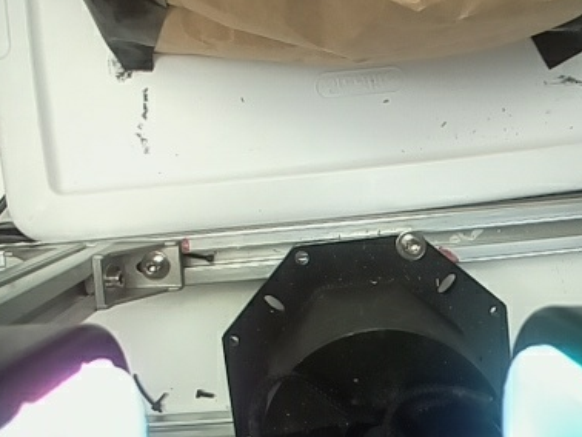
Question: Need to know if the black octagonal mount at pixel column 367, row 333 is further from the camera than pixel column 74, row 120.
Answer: no

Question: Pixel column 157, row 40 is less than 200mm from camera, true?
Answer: no

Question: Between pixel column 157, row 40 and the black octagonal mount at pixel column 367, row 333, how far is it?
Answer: 171mm

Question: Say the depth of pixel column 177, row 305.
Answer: 321mm

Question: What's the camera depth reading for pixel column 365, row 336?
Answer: 216mm

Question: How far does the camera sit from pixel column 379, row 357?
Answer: 215mm

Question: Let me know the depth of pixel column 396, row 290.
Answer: 271mm

